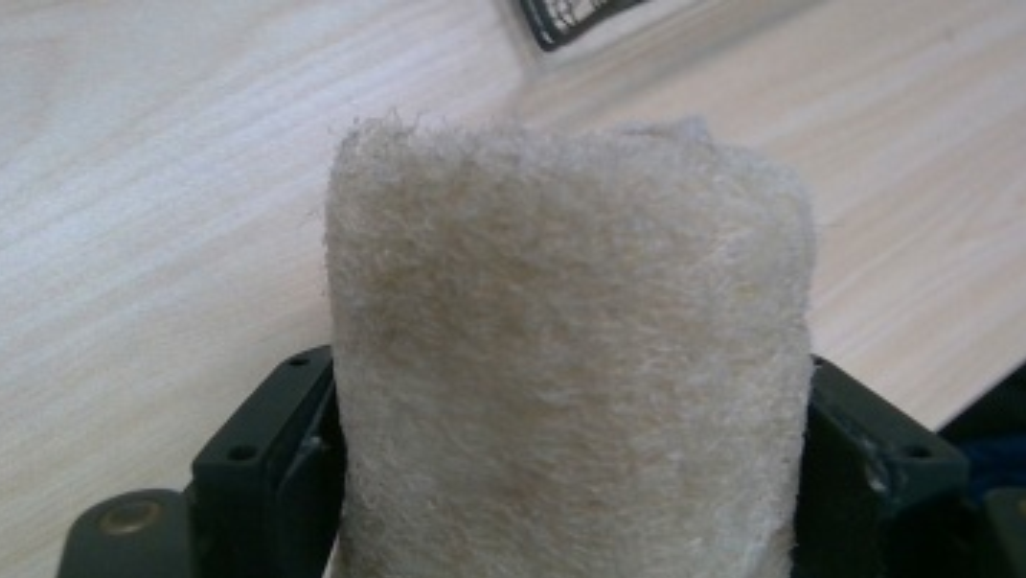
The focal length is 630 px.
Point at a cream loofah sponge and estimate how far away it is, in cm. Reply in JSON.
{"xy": [570, 271], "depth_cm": 6.2}
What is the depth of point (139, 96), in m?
0.156
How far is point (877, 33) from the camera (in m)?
0.236
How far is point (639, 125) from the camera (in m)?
0.205
